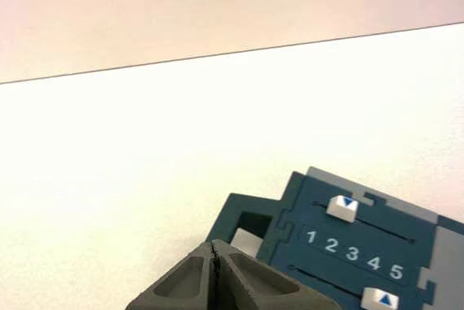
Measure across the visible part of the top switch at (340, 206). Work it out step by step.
Physical size ≈ 1.9 cm
Endpoints: (329, 202), (356, 212)
Size in pixels = √((356 − 329)² + (212 − 202)²) = 29 px
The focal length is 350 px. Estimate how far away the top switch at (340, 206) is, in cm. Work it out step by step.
Depth = focal length × physical size ÷ size in pixels = 350 × 1.9 ÷ 29 = 22.9 cm
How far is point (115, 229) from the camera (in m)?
0.349
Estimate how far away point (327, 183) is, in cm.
26.9
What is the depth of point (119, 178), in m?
0.379
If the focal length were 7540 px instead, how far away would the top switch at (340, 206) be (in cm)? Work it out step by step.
Depth = focal length × physical size ÷ size in pixels = 7540 × 1.9 ÷ 29 = 494.0 cm
